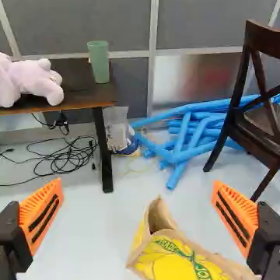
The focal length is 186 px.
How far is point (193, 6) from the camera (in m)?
1.116
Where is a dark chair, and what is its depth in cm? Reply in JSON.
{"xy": [274, 119], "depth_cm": 76.1}
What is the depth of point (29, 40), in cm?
113.1
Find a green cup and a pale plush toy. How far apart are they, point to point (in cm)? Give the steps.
Green cup: pixel (99, 61), depth ≈ 82.3 cm
Pale plush toy: pixel (15, 78), depth ≈ 66.9 cm
Difference in the image plane ≈ 30.5 cm
Depth difference = 82.3 - 66.9 = 15.4 cm
Distance = sqrt(difference in the image plane^2 + depth difference^2) = sqrt(30.5^2 + 15.4^2) = 34.2 cm
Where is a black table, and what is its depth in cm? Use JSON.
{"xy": [80, 90], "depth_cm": 83.2}
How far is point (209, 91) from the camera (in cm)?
154.9
